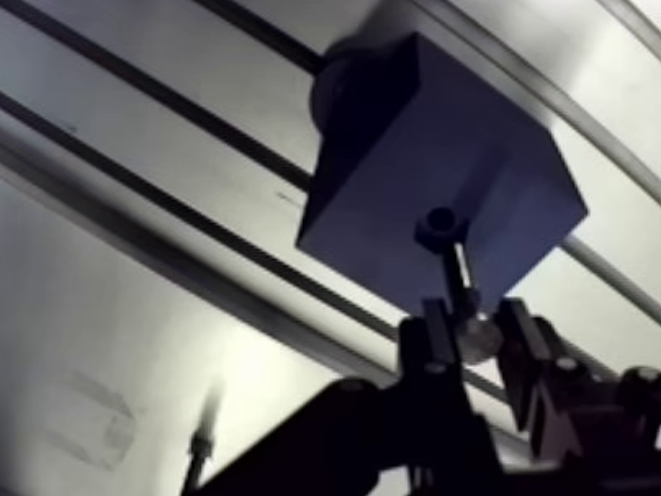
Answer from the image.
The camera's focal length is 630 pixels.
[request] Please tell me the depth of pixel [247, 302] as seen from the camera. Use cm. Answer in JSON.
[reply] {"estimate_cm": 33}
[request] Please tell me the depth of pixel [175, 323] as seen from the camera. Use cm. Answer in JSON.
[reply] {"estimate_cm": 33}
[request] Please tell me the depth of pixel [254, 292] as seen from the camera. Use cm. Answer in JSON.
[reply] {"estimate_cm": 33}
